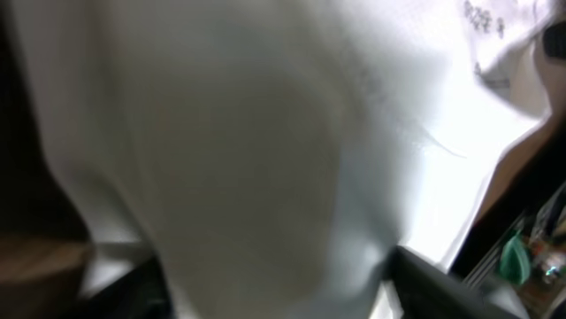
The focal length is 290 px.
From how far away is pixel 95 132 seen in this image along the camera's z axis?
0.07m

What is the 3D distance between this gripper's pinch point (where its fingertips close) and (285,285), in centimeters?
2.3

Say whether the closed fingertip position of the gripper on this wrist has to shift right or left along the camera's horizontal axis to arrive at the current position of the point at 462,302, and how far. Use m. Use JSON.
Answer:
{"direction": "right", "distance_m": 0.039}

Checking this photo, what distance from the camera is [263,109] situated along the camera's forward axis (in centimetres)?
9.2

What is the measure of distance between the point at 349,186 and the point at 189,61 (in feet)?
0.25

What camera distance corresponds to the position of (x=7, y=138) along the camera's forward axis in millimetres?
64

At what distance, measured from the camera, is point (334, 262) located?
118 millimetres

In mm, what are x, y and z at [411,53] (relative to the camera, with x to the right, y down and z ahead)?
(55, -46, 124)

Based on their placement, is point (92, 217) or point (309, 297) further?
point (309, 297)

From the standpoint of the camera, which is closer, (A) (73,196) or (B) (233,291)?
(A) (73,196)

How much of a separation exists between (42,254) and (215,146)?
0.05 meters

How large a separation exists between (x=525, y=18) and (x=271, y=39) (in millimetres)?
173

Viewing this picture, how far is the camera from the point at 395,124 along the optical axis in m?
0.13

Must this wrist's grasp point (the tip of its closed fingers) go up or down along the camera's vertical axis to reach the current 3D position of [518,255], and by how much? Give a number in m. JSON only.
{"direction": "down", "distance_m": 0.058}

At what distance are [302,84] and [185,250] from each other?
68mm

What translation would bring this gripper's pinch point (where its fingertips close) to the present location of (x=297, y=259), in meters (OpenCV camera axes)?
(0.006, 0.005, 0.017)

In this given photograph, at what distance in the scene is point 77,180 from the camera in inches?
2.92

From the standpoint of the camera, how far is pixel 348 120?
0.11 meters

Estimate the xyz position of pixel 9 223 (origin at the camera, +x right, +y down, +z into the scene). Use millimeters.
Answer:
(-67, 15, 69)

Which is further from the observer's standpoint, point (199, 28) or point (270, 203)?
point (270, 203)

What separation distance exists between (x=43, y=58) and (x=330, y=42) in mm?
80

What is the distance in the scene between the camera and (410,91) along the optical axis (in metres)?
0.13

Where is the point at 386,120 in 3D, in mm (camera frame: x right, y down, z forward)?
(45, -17, 128)

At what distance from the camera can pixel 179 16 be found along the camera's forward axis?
0.234ft

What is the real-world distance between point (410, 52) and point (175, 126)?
10.2cm
